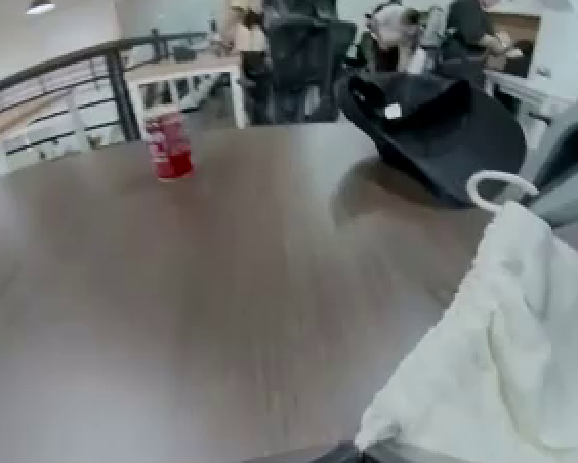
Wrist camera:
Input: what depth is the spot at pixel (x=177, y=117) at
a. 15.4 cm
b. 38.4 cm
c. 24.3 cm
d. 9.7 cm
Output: b.
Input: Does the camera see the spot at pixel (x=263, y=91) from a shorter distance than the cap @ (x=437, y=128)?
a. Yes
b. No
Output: b.
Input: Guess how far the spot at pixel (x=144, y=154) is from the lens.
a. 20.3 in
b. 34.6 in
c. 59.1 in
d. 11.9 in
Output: a.
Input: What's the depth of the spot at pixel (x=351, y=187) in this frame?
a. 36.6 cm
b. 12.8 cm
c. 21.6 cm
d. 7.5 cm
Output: a.
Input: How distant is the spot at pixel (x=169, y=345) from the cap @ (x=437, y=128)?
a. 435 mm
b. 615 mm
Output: a.
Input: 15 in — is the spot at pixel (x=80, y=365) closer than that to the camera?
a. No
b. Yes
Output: b.
